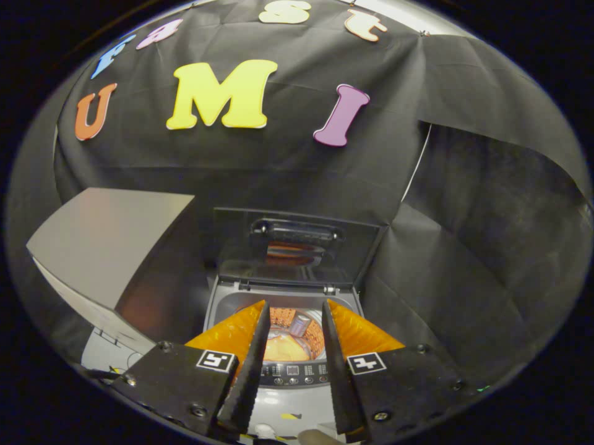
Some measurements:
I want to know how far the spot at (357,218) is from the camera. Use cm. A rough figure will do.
83
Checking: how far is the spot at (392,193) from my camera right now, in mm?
740
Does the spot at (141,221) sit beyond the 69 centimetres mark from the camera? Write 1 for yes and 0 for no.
0
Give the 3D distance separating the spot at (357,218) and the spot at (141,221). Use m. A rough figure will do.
0.77
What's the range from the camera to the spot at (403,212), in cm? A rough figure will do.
75
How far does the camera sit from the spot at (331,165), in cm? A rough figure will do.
75
